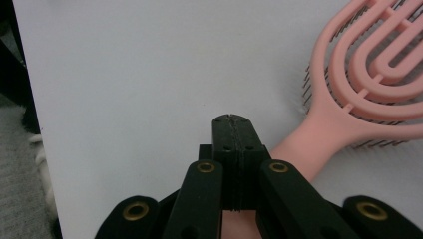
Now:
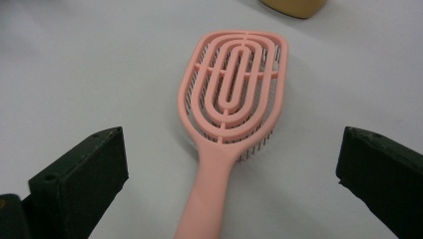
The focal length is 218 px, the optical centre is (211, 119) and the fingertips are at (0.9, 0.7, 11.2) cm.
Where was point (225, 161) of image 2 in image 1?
[340, 136]
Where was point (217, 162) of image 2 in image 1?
[328, 131]
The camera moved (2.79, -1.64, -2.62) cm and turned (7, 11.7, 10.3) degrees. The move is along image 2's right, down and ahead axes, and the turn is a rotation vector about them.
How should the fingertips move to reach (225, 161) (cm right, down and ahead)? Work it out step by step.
Match in image 1: (340, 136)
Lens distortion: small
With the camera's turn undone = (340, 136) rotated by (-7, -11.7, -10.3) degrees = (290, 142)
Parallax in x = 290 - 225 = 65 px
Pixels from centre = 290 - 211 = 79 px
Depth = (focal length * move right - pixels from centre * move ahead) / parallax = (218 * 2.79 - 79 * (-2.62)) / 65 = (608.22 - (-206.98)) / 65 = 815.2 / 65 = 12.5 cm
Right of the camera = (x - centre x) * depth / focal length = (225 - 211) * 12.5 / 218 = 0.8 cm
Down from the camera = (y - centre y) * depth / focal length = (161 - 119) * 12.5 / 218 = 2.4 cm
From the fingertips = (right, down, depth) - fingertips = (0.8, 2.4, 12.5) - (0.9, 0.7, 11.2) = (-0.1, 1.7, 1.3) cm
Between the fingers? no
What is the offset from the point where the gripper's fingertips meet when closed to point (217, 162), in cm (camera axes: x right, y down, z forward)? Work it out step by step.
Match in image 1: (328, 131)
Lens distortion: small
With the camera's turn undone = (328, 131) rotated by (-7, -11.7, -10.3) degrees = (279, 140)
Parallax in x = 279 - 217 = 62 px
Pixels from centre = 279 - 211 = 68 px
Depth = (focal length * move right - pixels from centre * move ahead) / parallax = (218 * 2.79 - 68 * (-2.62)) / 62 = (608.22 - (-178.16)) / 62 = 786.38 / 62 = 12.7 cm
Right of the camera = (x - centre x) * depth / focal length = (217 - 211) * 12.7 / 218 = 0.3 cm
Down from the camera = (y - centre y) * depth / focal length = (162 - 119) * 12.7 / 218 = 2.5 cm
From the fingertips = (right, down, depth) - fingertips = (0.3, 2.5, 12.7) - (0.9, 0.7, 11.2) = (-0.6, 1.8, 1.5) cm
Between the fingers? no
